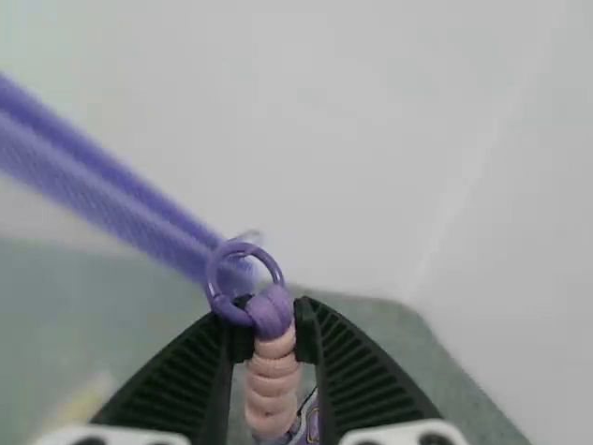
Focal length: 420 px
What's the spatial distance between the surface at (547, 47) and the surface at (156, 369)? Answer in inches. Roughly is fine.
Around 26 in, point to point.
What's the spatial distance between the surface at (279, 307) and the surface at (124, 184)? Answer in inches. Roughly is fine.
Around 15 in, point to point.
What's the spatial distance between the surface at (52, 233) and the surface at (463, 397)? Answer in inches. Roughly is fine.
Around 19 in, point to point.
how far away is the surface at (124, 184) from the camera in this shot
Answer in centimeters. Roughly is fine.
Maybe 44 cm.
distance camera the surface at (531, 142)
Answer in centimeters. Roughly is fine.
The surface at (531, 142) sits about 55 cm away.
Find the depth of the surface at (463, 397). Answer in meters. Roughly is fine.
The depth is 0.49 m.
